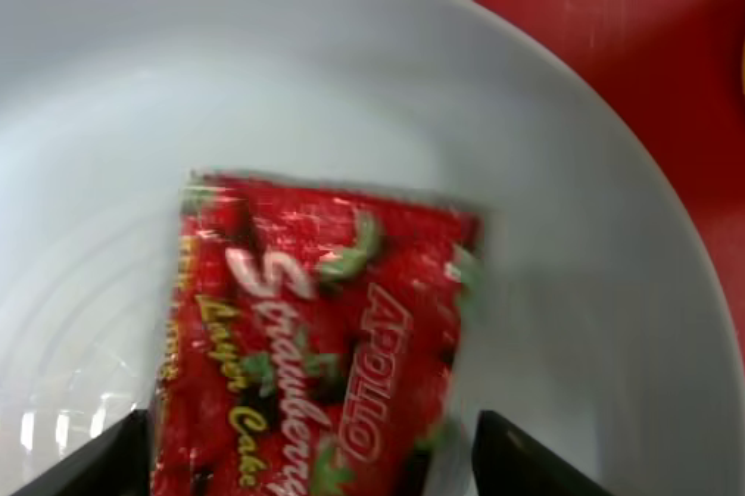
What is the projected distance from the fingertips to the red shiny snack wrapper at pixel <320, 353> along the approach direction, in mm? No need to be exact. Around 6 millimeters.
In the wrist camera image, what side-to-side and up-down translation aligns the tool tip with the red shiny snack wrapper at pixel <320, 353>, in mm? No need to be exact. Right: 1 millimeter, up: 16 millimeters.
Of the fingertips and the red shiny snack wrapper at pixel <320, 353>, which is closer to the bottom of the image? The fingertips are closer to the bottom edge than the red shiny snack wrapper at pixel <320, 353>.
